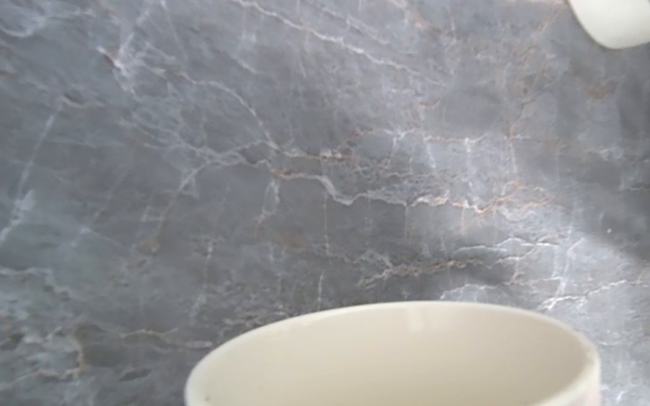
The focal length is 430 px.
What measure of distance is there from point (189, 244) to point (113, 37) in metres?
0.050

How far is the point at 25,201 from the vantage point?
0.109 meters

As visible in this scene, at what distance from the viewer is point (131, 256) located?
4.48 inches

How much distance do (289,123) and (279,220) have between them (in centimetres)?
2.7

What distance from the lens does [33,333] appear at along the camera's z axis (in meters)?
0.106

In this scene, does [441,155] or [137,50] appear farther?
[441,155]

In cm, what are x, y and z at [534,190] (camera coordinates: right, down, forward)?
(8.6, -0.5, 16.2)

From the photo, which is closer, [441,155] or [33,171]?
[33,171]

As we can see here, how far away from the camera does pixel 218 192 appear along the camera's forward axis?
0.122 m

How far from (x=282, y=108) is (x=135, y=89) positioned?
3.6 centimetres

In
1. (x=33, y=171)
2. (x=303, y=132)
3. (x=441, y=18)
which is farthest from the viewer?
(x=441, y=18)

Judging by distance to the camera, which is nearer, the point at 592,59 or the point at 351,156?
the point at 351,156

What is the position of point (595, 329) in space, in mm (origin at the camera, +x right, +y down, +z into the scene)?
(121, 53, 169)

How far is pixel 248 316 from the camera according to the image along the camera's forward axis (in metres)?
0.121

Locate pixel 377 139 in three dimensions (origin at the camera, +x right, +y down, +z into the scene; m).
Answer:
(0.018, -0.019, 0.140)

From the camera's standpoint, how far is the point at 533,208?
0.162 metres

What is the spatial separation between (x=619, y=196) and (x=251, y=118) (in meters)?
0.170

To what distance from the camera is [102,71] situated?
0.116 m

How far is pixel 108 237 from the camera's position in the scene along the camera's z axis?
0.113 metres

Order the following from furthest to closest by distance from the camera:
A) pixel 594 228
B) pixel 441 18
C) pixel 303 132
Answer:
pixel 594 228, pixel 441 18, pixel 303 132

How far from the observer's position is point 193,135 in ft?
0.399

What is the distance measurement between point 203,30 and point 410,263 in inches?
3.44

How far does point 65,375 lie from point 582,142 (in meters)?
0.196
